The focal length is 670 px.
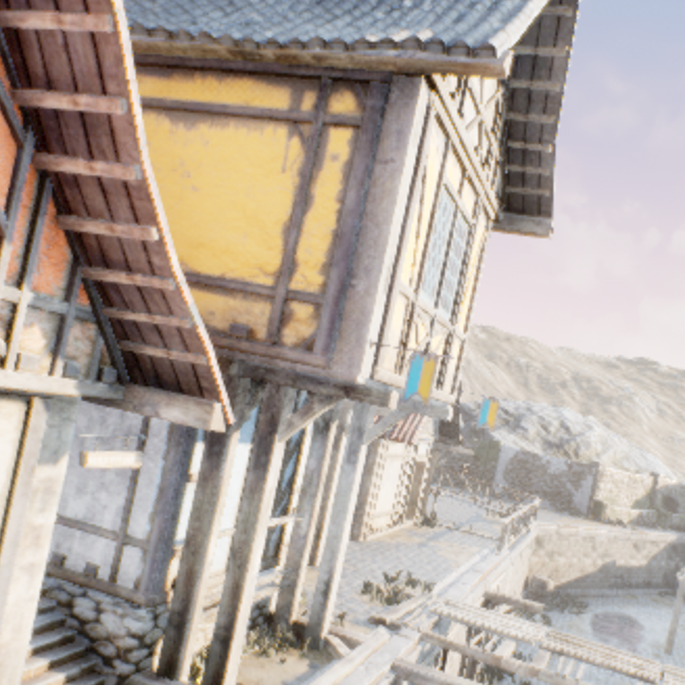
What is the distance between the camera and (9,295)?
508 centimetres

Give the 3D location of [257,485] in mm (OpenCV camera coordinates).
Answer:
(-899, 1608, 7486)

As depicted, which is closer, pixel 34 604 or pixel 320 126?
pixel 34 604

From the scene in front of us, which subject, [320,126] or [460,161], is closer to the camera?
[320,126]

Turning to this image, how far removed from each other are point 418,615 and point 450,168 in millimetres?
7975

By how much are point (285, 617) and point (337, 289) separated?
579 cm

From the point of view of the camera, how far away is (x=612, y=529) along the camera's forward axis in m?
31.2

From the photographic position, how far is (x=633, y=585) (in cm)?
3245

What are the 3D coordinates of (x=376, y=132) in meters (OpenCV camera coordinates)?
(0.39, -2.03, 6.83)

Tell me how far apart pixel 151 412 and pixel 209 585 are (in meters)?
3.62

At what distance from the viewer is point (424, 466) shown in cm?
2253

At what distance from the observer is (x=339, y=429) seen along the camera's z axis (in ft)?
48.6

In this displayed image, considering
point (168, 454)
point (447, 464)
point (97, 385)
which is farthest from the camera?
point (447, 464)

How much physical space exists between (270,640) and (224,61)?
7.54m

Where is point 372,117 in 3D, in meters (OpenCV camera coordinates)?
(0.35, -2.17, 6.87)

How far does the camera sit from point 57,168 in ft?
16.7

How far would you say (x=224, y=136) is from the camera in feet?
24.8

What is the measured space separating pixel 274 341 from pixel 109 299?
166 cm

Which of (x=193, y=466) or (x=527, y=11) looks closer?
(x=527, y=11)

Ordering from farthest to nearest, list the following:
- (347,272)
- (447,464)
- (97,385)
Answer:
(447,464), (347,272), (97,385)

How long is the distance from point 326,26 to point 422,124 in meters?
1.43

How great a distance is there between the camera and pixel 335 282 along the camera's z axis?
6.74 meters

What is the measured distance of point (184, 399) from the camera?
5950mm
